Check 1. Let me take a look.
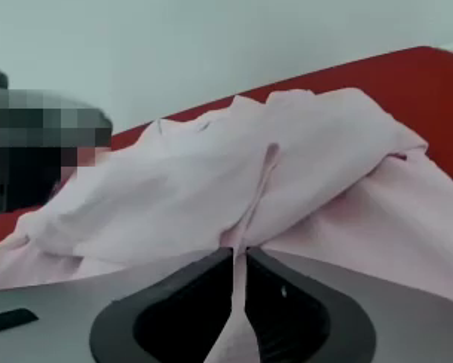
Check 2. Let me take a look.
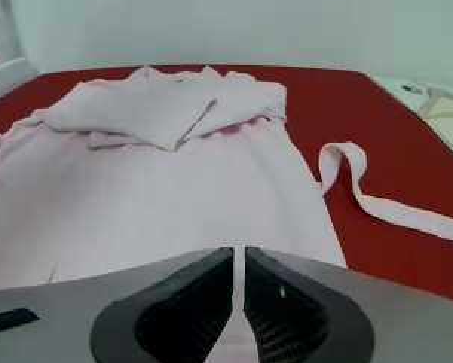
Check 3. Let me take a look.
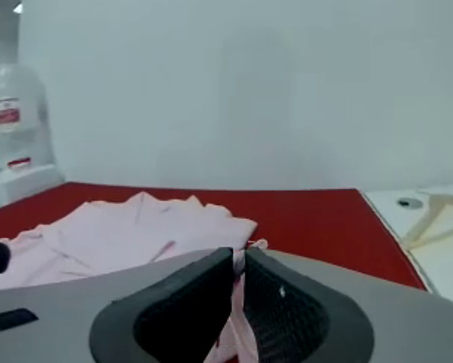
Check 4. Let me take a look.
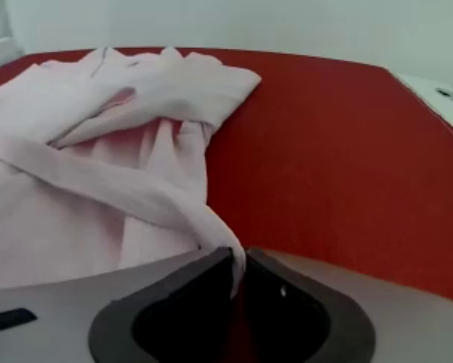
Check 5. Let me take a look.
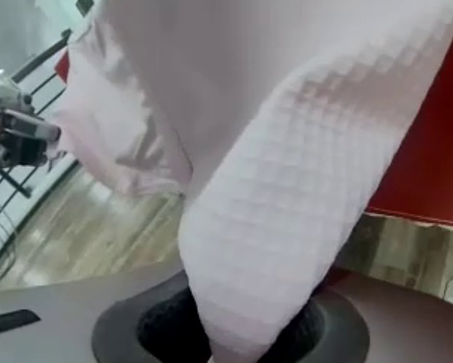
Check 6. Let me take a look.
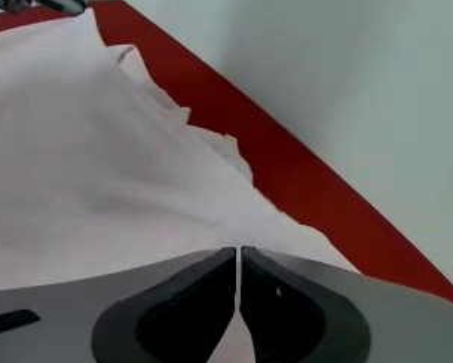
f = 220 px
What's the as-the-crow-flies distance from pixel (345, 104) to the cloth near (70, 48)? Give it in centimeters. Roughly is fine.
about 40 cm

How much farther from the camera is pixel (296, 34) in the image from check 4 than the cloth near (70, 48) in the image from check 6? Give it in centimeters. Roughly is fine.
13 cm

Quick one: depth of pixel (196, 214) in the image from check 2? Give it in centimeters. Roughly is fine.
about 21 cm

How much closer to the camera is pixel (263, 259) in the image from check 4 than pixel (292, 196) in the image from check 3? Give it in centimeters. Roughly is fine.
50 cm

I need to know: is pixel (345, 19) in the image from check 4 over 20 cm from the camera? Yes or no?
yes

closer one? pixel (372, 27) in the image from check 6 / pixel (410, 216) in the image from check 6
pixel (372, 27) in the image from check 6

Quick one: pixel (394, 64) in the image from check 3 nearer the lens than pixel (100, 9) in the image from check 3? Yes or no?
yes

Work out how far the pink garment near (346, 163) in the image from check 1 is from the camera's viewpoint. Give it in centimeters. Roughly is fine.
about 16 cm

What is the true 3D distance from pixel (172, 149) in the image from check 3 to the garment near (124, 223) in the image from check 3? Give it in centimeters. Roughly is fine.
about 30 cm

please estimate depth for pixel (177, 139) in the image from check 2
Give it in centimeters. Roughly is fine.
about 29 cm

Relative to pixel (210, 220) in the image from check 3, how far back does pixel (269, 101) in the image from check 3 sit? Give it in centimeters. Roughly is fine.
about 10 cm

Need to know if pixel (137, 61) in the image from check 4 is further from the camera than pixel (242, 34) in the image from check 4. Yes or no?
no

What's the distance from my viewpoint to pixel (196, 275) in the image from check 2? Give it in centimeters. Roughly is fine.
about 9 cm

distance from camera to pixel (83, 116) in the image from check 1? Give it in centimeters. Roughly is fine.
about 15 cm

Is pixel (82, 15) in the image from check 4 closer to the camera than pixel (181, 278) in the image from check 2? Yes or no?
no

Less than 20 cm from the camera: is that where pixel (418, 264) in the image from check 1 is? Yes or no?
yes

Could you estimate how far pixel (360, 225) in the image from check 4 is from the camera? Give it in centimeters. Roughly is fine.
about 13 cm

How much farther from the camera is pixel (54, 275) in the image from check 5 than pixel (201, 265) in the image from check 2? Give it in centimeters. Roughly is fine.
111 cm

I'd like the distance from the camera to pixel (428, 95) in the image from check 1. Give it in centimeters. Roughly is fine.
about 21 cm

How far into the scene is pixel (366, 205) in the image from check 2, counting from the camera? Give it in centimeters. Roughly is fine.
about 21 cm

